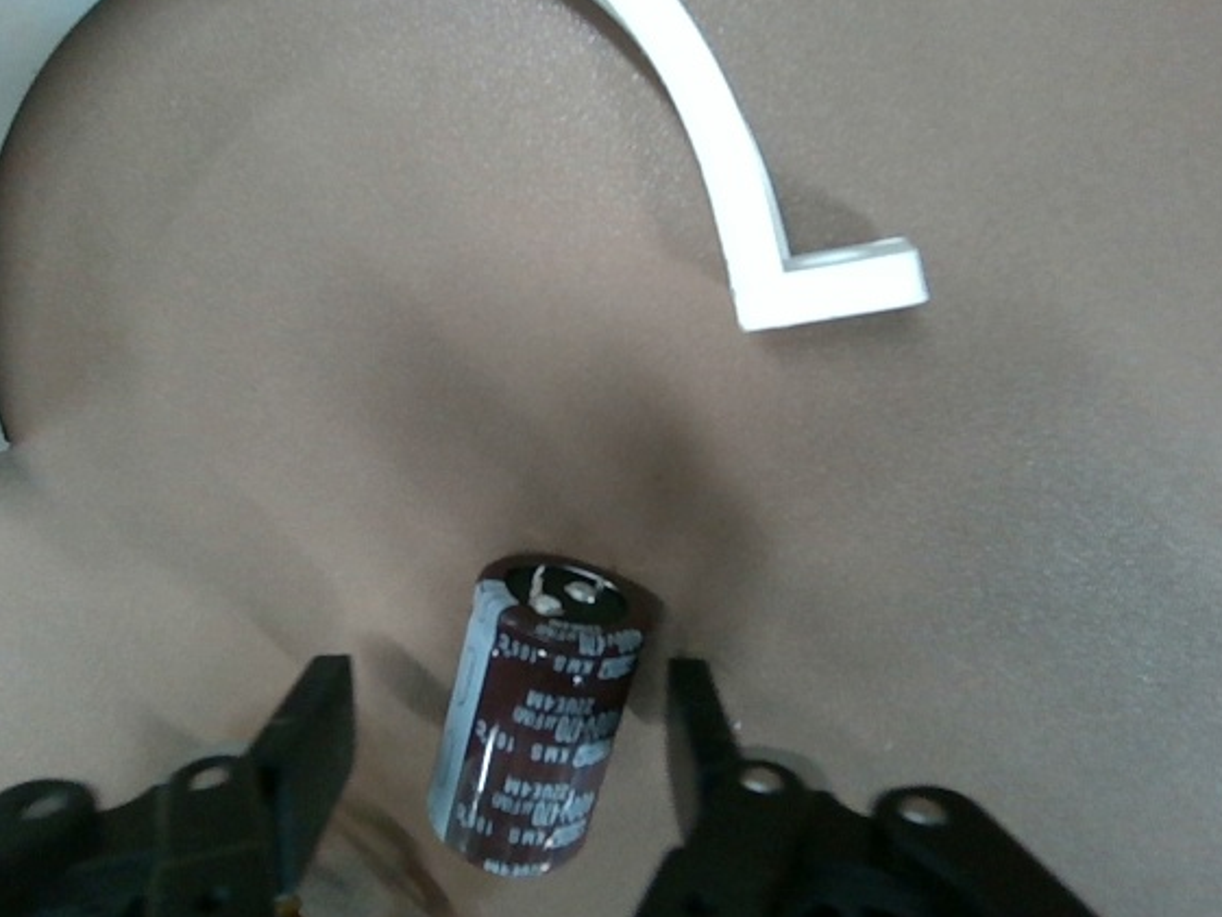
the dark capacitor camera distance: 13.4 centimetres
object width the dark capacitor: 2.8 centimetres
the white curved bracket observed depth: 12.0 centimetres
